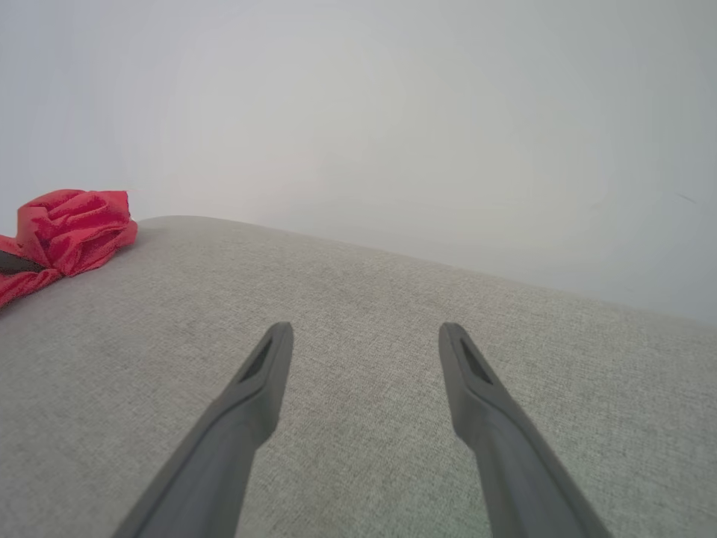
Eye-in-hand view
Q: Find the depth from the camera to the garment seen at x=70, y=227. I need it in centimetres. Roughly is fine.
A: 33 cm.
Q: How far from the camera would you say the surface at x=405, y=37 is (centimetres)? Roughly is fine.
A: 41 cm.
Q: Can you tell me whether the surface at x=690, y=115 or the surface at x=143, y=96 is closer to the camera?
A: The surface at x=690, y=115.
